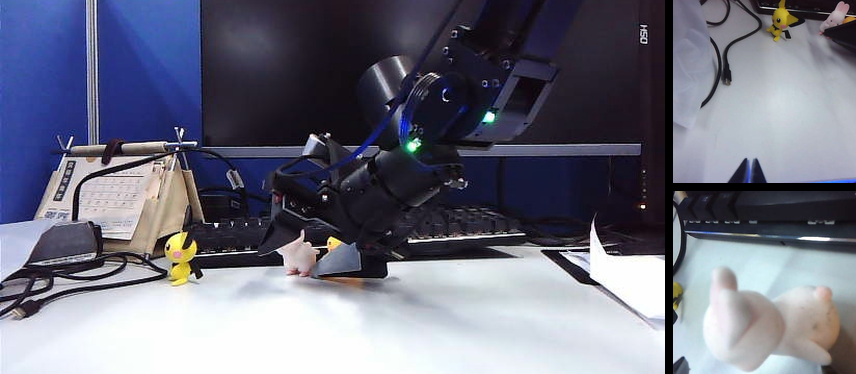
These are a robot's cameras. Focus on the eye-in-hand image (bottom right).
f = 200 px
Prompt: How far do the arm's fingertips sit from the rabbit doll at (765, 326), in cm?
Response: approx. 2.5 centimetres

